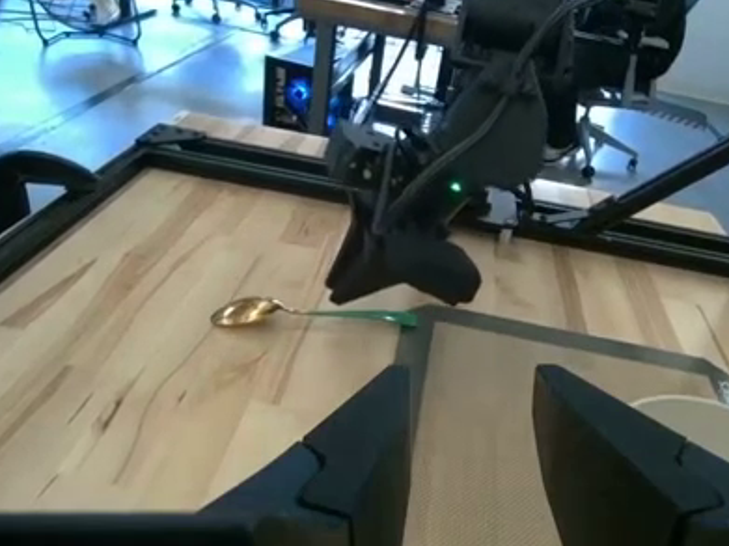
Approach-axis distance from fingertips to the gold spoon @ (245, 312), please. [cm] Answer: Close to 36.7cm.
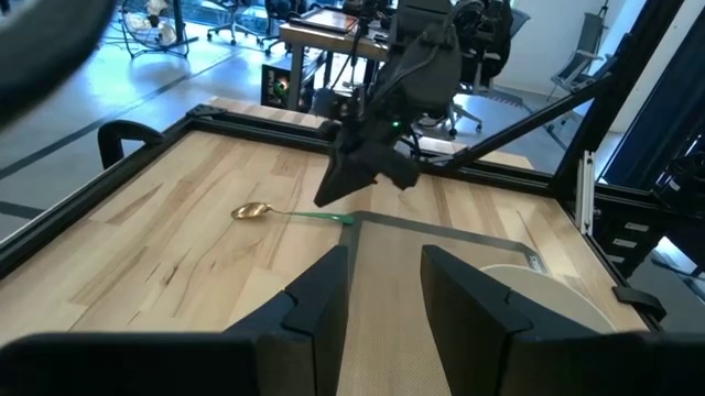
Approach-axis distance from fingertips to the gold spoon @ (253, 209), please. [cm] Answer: Close to 38.1cm.
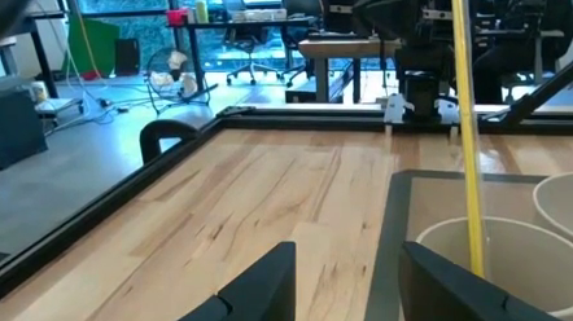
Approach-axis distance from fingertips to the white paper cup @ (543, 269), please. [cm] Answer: Close to 9.6cm.
